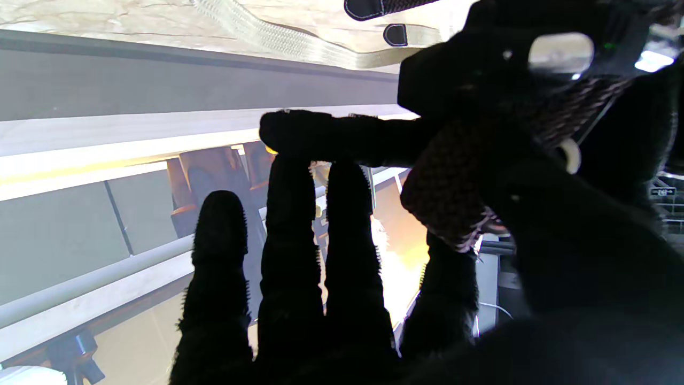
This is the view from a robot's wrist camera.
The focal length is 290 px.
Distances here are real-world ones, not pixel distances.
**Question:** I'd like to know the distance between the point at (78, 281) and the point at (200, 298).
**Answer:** 28.6cm.

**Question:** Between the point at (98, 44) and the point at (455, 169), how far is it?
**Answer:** 41.0cm.

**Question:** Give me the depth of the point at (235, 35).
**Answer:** 30.2cm.

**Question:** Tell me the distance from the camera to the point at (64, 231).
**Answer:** 28.0cm.

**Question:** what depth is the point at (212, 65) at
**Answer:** 42.7cm.

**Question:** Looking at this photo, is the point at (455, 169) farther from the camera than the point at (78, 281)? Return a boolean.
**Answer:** False

